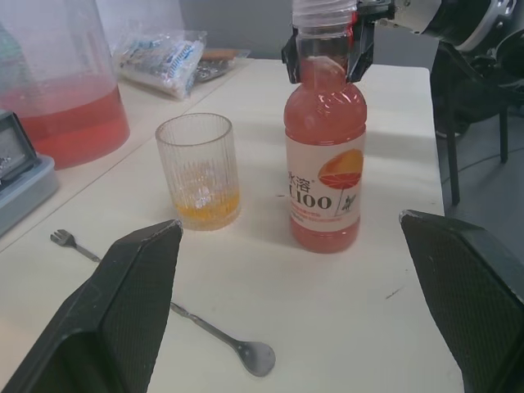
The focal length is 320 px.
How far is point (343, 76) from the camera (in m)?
0.210
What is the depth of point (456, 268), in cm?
7.2
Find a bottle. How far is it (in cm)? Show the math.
Pixel: (326, 110)
Edge pixels: (286, 126), (365, 126)
Size in pixels = 365 − 286 = 79 px
Real size ≈ 5.6 cm
Depth = focal length × real size ÷ size in pixels = 320 × 5.6 ÷ 79 = 22.7 cm
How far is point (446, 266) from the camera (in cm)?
7.6
